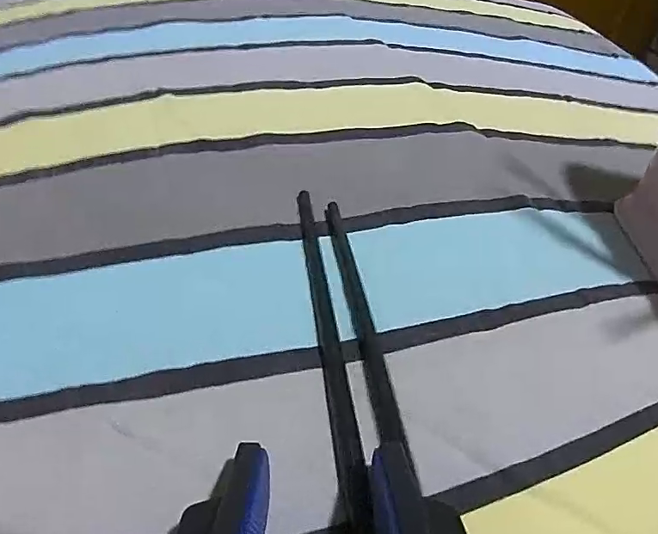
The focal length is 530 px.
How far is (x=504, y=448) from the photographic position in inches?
5.34

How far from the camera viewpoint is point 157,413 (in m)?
0.129

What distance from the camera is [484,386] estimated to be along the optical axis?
0.149 meters

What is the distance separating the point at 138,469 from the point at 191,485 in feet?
0.046

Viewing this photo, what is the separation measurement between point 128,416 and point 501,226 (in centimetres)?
15.4

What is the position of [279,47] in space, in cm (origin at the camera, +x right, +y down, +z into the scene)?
(-2.8, -12.8, 28.8)

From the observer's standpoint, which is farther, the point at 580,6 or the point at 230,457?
the point at 580,6

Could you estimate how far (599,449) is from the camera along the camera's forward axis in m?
0.139

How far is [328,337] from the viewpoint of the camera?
154 mm

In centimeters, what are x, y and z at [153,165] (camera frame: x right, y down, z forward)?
(-6.8, -4.1, 19.6)

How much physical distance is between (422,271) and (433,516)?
0.332 feet

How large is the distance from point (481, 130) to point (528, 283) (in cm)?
10.5

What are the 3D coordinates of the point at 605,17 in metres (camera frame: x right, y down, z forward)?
(0.963, -0.904, 1.531)

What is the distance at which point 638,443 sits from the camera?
142mm

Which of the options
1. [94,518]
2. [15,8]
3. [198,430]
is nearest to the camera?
[94,518]

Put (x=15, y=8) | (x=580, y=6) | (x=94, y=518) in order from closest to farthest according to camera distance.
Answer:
(x=94, y=518) < (x=15, y=8) < (x=580, y=6)

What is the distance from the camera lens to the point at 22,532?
99mm

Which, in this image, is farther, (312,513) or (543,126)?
(543,126)

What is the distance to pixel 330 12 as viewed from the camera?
0.347m

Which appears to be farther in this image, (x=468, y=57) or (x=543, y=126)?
(x=468, y=57)

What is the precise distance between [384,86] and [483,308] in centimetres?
15.0

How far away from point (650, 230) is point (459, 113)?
4.48 inches

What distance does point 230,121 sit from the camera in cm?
22.5
